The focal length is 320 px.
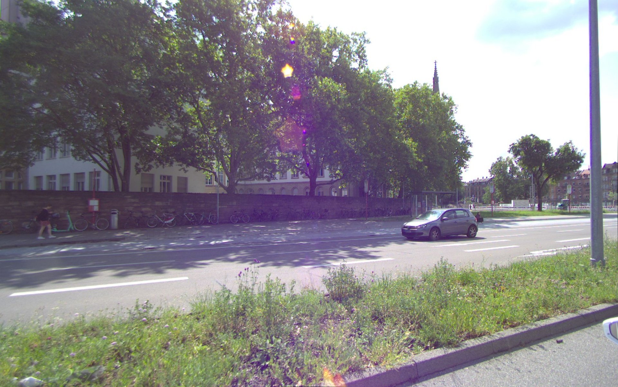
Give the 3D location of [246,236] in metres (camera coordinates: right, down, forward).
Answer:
(-3.36, 2.04, 16.41)

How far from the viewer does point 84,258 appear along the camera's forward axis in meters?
9.68

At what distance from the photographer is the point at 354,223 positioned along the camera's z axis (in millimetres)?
22729

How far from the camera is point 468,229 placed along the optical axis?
15.9 metres

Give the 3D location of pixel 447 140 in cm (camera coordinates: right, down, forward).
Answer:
(1718, -666, 3990)

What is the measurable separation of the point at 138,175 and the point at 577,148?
55391mm

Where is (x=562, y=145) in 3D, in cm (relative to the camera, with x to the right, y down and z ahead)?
(3482, -669, 4388)

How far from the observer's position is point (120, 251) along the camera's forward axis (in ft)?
37.7

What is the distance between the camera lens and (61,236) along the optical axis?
49.0 feet

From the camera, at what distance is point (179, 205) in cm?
2208

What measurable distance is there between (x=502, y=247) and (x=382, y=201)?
30.2 metres

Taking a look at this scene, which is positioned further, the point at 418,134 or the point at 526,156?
the point at 526,156

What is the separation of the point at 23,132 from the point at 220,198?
38.5 ft

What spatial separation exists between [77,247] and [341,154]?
20118mm

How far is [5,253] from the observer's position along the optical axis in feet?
35.8

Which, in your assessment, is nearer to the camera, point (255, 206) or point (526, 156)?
point (255, 206)

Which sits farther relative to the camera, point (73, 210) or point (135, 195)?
point (135, 195)

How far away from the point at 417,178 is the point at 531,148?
19.0m

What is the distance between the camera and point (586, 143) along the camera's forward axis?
6.72 metres

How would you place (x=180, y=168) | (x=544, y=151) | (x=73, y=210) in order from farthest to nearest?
(x=544, y=151), (x=180, y=168), (x=73, y=210)

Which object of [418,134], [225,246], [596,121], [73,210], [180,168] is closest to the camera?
[596,121]

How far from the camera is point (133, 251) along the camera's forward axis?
36.8 feet

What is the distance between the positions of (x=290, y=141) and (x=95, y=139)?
15990 millimetres
